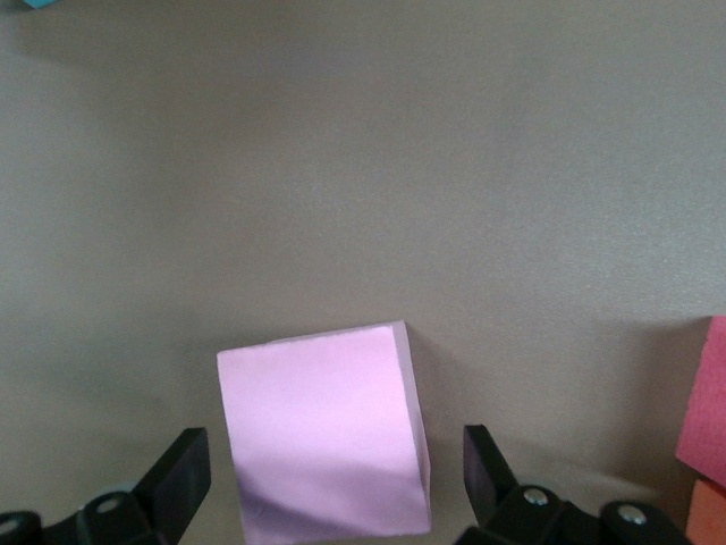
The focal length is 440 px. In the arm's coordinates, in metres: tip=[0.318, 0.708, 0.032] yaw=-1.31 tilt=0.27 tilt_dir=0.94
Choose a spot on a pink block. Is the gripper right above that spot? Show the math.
Pink block: at (323, 413)
Spot straight below the gripper: (336, 434)
Error right in the picture ~ 0.002 m
Error up in the picture ~ 0.013 m
Picture right, in the arm's axes = (cos(yaw), sin(yaw)) = (cos(-1.31), sin(-1.31)) = (0.258, -0.966)
Picture up, in the arm's axes = (-sin(yaw), cos(yaw)) = (0.966, 0.258)
Move = error right * picture right + error up * picture up = 0.002 * (0.258, -0.966) + 0.013 * (0.966, 0.258) = (0.013, 0.001) m
New position = tip + move = (0.318, 0.708) + (0.013, 0.001) = (0.331, 0.709) m
Length of the move = sqrt(0.013**2 + 0.001**2) = 0.013 m
Lined up (within 0.02 m)? 0.013 < 0.02, so yes
